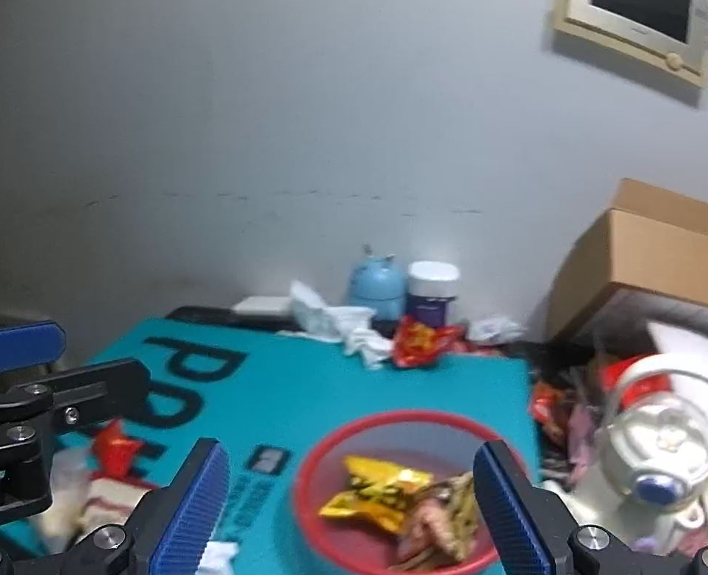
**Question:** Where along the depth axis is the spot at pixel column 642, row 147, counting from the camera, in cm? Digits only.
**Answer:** 52.2

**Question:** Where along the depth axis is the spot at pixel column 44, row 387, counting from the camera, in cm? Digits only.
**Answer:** 9.9

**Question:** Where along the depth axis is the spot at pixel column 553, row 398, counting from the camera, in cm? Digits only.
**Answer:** 48.8

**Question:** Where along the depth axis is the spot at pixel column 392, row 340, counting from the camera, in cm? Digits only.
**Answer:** 58.5

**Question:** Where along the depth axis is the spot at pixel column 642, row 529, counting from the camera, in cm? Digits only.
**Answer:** 21.1

